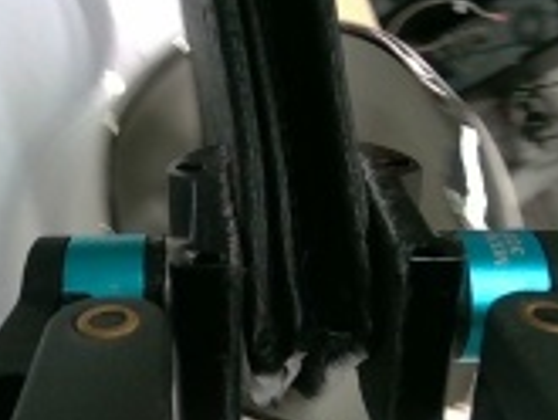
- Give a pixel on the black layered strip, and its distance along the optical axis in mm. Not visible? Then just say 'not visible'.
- (268,99), 88 mm
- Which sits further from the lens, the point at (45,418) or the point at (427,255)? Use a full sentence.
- Of the point at (427,255) and the point at (45,418), the camera is farther from the point at (427,255).
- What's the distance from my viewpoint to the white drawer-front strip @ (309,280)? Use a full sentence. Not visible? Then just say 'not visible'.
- not visible
